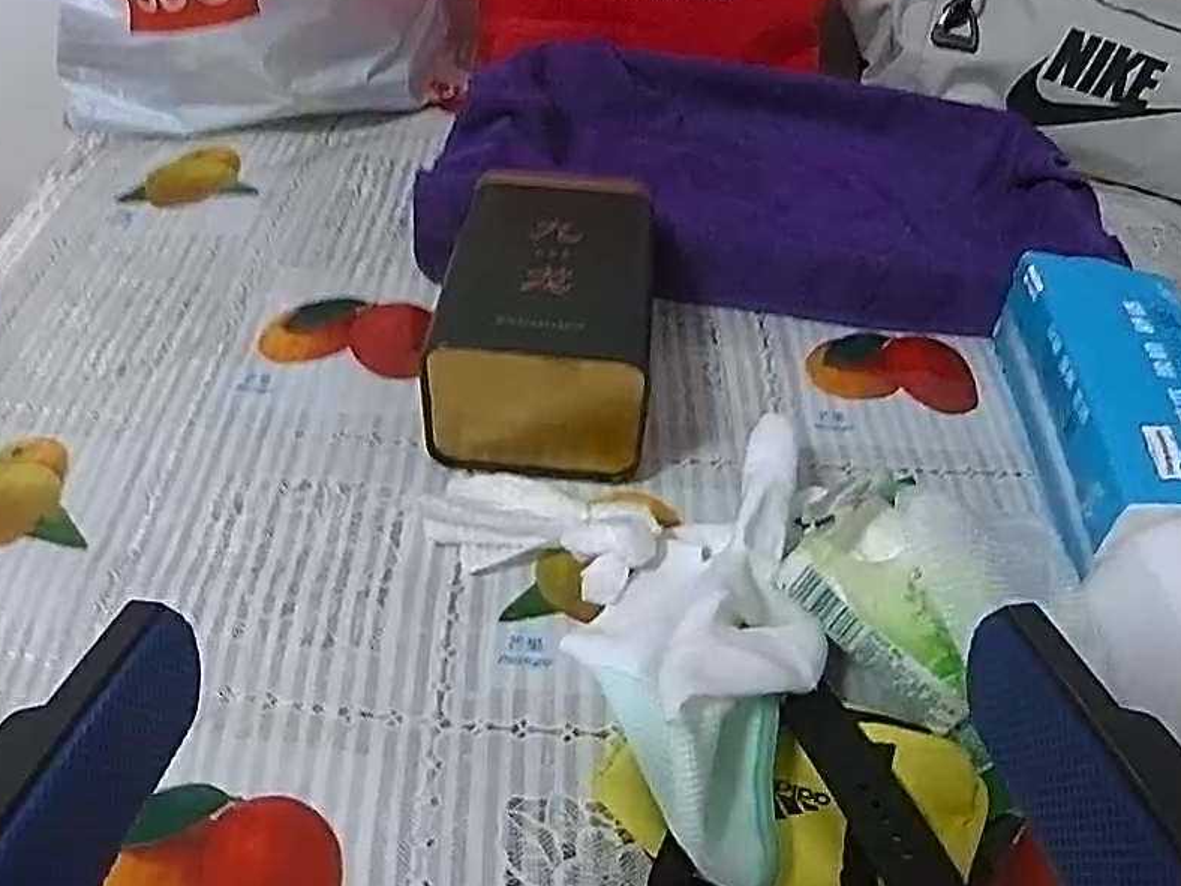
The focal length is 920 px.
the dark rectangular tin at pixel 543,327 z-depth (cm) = 32
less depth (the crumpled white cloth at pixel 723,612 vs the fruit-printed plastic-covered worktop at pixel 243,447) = crumpled white cloth
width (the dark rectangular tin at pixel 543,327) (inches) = 3
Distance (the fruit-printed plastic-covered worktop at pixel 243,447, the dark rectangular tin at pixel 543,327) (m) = 0.14
